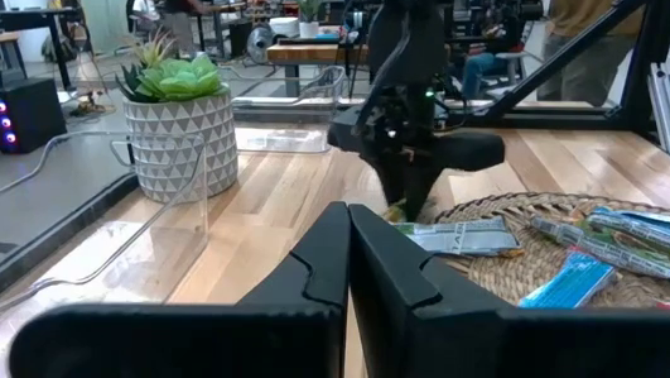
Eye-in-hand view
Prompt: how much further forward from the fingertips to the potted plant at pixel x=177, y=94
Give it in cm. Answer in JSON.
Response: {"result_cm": 36.2}

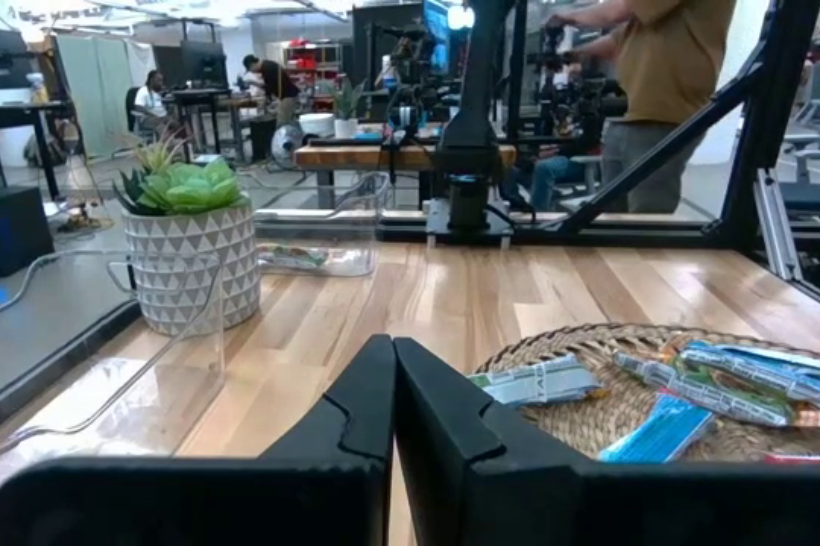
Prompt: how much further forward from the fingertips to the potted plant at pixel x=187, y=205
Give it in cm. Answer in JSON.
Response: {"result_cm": 36.2}

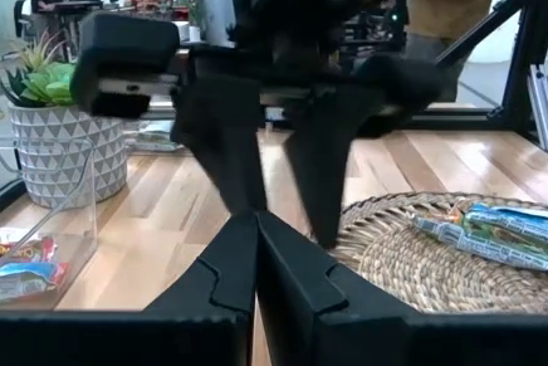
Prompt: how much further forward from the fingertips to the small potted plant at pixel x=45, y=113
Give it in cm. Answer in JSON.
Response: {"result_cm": 34.5}

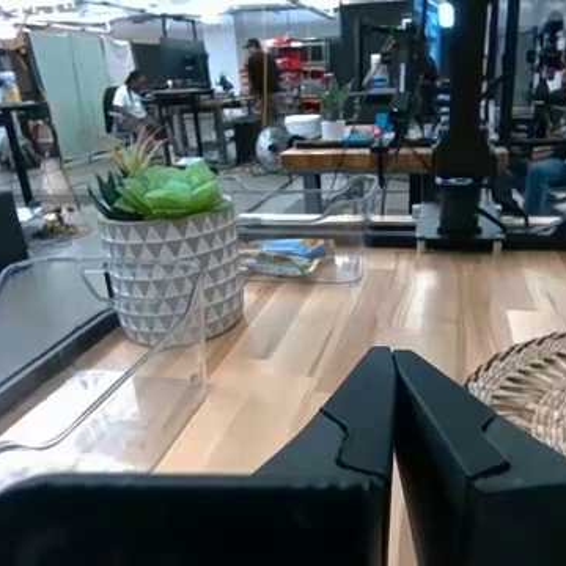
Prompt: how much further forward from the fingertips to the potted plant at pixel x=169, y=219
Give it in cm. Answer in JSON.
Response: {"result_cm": 35.7}

